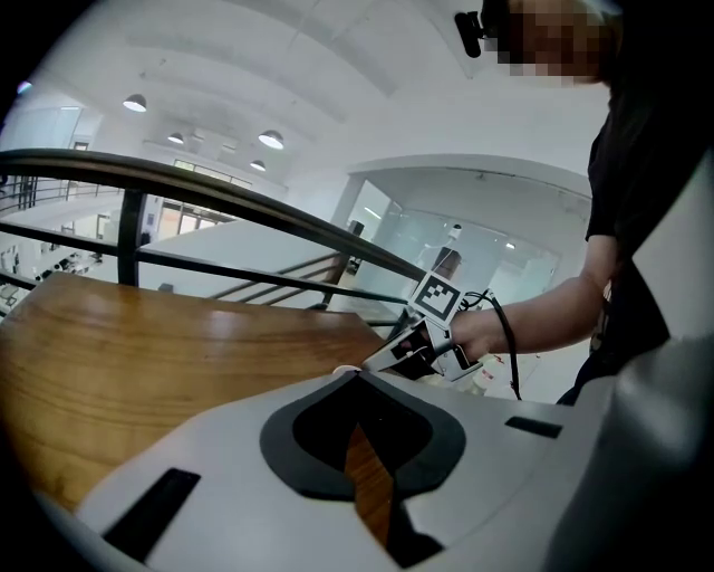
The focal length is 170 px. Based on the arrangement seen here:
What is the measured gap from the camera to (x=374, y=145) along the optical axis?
1.970 meters

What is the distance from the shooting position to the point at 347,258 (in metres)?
2.294

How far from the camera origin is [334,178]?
3.167 meters

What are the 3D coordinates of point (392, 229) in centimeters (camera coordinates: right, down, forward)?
(89.3, -148.1, 398.7)

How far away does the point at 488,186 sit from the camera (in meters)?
2.055

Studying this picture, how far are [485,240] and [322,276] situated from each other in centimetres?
284.2

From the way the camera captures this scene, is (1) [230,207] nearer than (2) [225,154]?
Yes

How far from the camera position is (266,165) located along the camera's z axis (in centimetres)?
446.9

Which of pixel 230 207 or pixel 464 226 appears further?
pixel 464 226

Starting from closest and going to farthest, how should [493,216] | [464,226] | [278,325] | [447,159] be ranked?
[278,325] < [447,159] < [493,216] < [464,226]

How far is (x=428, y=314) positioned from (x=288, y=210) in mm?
457

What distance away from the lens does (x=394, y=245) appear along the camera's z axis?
12.977 ft

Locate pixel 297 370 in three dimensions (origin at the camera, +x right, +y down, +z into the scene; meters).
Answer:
(-0.118, 0.164, 0.314)

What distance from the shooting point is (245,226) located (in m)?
1.542

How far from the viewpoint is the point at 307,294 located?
229.3 cm

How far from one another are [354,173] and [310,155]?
2.219 meters

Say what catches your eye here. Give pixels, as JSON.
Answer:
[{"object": "table", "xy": [135, 345]}]

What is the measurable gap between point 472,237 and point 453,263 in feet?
7.017
